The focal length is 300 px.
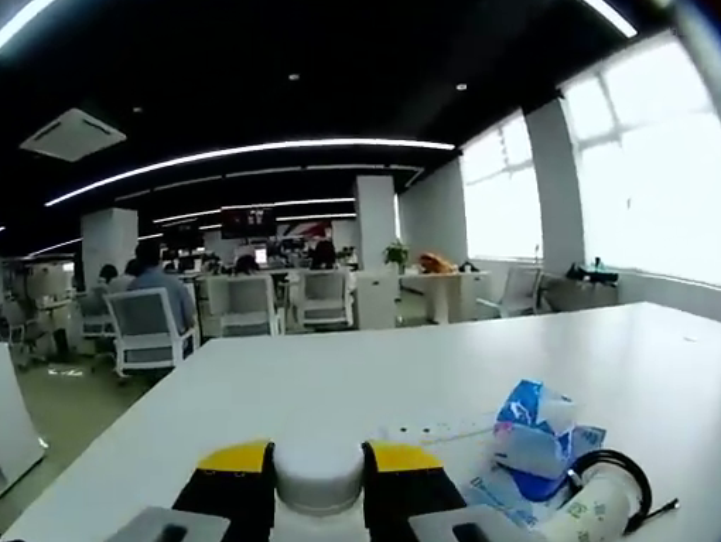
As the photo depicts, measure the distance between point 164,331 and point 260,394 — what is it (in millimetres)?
1456

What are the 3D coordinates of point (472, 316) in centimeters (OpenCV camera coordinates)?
(127.0, 47.9, 316.9)

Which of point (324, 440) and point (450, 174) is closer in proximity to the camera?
point (324, 440)

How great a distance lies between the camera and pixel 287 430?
1.270 ft

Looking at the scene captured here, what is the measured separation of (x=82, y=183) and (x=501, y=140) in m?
6.591

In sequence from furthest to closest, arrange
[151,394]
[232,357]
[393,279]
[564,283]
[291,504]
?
1. [393,279]
2. [564,283]
3. [232,357]
4. [151,394]
5. [291,504]

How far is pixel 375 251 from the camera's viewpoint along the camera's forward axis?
545.8cm

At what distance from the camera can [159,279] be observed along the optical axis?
186.2 cm

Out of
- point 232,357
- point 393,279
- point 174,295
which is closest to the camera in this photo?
point 232,357

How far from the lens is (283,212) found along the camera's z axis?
527.3 centimetres

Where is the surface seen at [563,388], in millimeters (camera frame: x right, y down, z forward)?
(400, 208, 447)

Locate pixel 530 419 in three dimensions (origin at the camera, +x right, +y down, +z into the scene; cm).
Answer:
(19.5, 15.6, 26.3)

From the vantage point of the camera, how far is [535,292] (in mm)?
2393

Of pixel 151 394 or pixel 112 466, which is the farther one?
pixel 151 394

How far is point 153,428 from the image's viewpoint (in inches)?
13.64

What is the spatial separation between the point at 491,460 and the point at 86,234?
5903mm

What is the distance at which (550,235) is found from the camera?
2.761 metres

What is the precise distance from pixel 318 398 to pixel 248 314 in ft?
6.560

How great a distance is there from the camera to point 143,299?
4.780ft

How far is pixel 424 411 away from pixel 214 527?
0.447m

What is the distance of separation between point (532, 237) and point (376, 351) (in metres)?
3.218

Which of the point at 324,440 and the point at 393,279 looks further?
the point at 393,279

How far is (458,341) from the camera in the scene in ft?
2.624
